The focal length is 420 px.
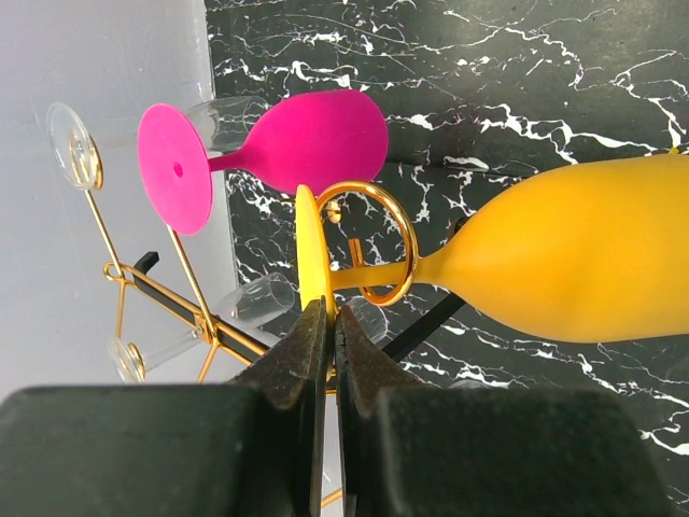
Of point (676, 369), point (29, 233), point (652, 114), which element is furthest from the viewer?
point (29, 233)

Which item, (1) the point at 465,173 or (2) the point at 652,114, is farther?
(1) the point at 465,173

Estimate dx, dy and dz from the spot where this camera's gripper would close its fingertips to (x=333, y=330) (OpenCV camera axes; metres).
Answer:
(0.001, 0.003, -0.014)

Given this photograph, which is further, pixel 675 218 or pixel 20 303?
pixel 20 303

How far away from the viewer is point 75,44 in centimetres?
52.2

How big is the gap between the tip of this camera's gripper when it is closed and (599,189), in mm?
106

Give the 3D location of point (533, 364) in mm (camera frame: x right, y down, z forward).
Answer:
(211, 111, 450)

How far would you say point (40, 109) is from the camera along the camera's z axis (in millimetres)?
515

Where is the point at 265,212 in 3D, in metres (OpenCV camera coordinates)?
(-0.111, -0.075, 0.657)

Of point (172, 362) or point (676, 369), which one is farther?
point (172, 362)

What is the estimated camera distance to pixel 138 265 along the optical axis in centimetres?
38.6

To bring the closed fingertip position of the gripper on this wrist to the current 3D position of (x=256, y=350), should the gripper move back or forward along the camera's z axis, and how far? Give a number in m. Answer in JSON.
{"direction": "forward", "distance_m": 0.110}

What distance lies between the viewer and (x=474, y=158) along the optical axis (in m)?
0.42

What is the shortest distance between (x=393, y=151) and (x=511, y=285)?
1.128ft

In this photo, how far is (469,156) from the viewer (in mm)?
420

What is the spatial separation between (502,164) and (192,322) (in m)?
0.31

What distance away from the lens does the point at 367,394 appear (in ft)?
0.24

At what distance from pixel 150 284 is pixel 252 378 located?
29.6 cm

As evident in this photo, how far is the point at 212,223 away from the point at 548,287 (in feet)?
2.15

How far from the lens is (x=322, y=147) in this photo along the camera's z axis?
11.59 inches

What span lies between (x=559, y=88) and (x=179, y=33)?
0.52 m

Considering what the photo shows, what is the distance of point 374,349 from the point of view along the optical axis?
0.326 ft

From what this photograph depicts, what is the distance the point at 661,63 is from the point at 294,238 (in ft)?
1.51

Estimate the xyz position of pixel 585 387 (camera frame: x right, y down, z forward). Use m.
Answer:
(0.251, 0.127, 0.421)

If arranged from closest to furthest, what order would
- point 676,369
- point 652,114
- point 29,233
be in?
point 652,114
point 676,369
point 29,233

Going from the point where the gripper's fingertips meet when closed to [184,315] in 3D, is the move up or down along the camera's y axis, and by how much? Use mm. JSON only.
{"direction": "down", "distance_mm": 21}

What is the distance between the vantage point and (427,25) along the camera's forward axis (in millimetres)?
402
